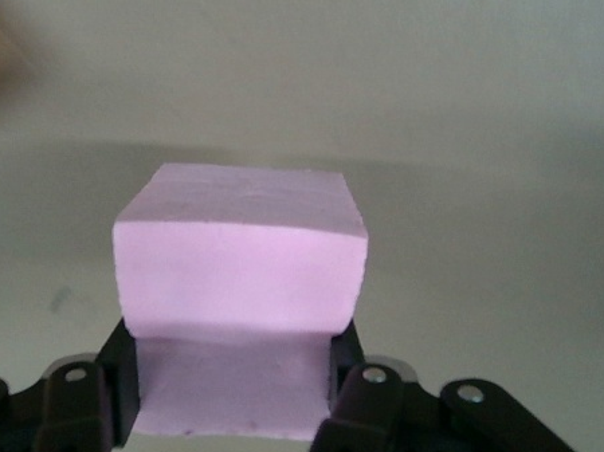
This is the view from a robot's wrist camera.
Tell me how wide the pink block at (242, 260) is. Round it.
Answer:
6 cm.
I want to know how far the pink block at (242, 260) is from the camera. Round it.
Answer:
13 cm.
